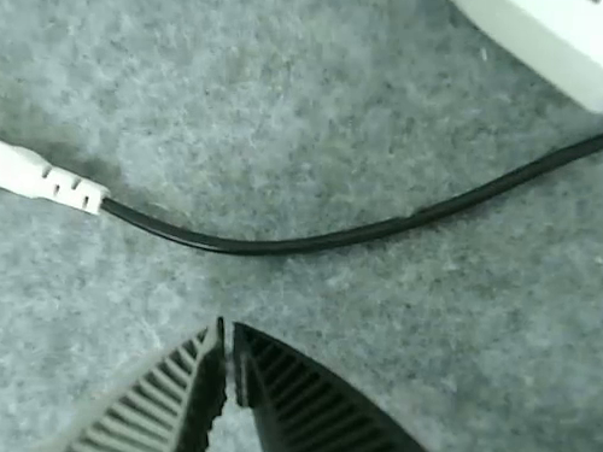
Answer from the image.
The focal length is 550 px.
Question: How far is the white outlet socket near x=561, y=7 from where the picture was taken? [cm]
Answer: Close to 13 cm.

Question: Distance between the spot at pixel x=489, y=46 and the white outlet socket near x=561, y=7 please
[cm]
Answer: Close to 2 cm.

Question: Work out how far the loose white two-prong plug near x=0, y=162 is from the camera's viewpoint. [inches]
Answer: 6 in.

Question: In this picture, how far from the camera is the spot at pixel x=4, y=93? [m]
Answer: Somewhere near 0.16 m.

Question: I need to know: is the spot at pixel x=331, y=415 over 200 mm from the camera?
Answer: no

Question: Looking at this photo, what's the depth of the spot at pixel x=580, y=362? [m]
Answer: Close to 0.15 m.

